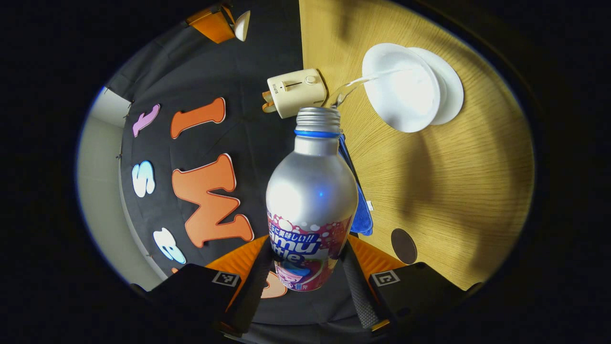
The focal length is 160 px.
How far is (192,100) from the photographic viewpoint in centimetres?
43.2

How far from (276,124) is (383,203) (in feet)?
1.478

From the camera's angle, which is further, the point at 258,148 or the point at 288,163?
the point at 258,148

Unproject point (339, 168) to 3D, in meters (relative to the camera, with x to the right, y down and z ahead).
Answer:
(0.020, -0.004, 0.089)

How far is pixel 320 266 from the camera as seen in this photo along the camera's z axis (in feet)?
0.327

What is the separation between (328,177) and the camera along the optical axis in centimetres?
8.4

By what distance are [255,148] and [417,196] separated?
1.713 ft

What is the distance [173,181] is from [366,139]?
2.416 feet

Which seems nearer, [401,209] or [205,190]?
[401,209]

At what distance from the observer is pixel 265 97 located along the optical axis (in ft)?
1.330

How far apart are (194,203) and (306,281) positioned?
0.586 metres

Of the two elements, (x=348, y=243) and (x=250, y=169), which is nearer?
(x=348, y=243)

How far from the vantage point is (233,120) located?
493mm

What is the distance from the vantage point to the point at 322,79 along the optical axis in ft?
1.093

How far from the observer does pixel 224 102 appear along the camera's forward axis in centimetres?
46.3

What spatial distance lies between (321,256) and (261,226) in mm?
467

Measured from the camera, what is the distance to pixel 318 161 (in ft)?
0.282

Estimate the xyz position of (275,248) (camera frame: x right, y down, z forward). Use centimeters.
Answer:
(-2.3, 6.4, 10.3)

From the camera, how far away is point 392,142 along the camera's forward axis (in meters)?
0.174

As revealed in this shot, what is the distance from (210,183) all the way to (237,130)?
0.247 meters

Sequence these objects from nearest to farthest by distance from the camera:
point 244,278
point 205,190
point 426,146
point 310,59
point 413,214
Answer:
point 244,278 < point 426,146 < point 413,214 < point 310,59 < point 205,190

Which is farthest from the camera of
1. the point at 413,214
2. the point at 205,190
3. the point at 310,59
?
the point at 205,190

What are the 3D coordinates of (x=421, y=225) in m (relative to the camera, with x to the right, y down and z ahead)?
(0.153, 0.076, 0.147)
